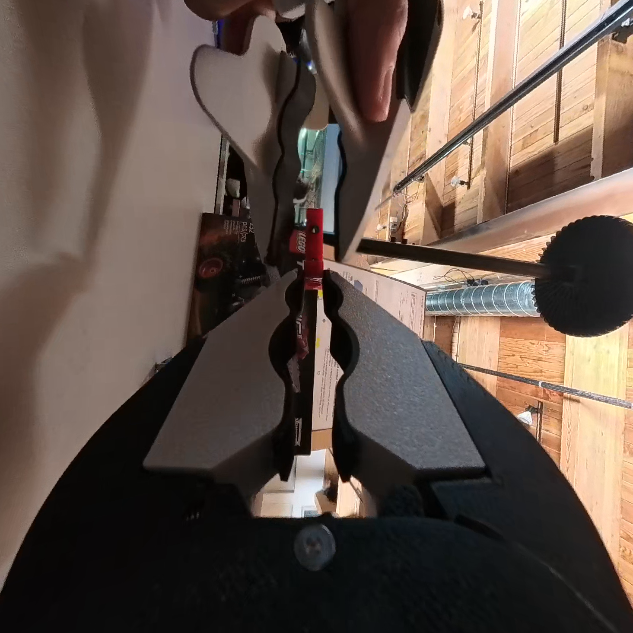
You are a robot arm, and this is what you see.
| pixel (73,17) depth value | 0.09 metres |
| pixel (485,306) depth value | 2.82 metres |
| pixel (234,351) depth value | 0.09 metres |
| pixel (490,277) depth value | 3.15 metres |
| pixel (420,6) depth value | 0.13 metres |
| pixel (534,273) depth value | 1.13 metres |
